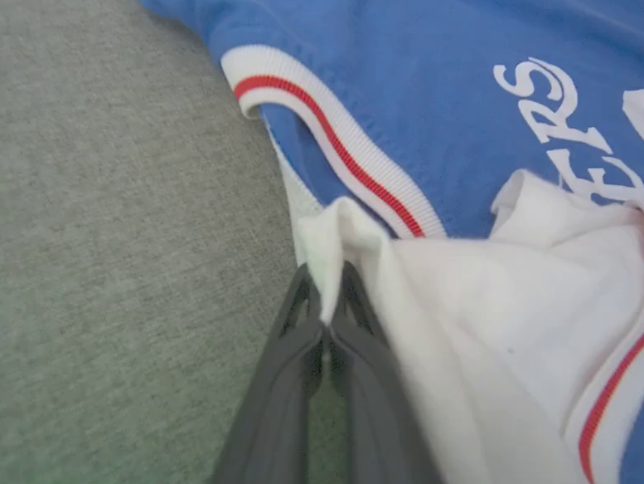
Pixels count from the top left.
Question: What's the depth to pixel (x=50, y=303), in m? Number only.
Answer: 0.100

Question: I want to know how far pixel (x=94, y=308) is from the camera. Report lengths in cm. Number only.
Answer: 10.1

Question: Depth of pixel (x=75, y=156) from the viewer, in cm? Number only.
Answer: 11.8

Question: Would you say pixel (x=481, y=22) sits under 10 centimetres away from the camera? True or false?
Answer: false

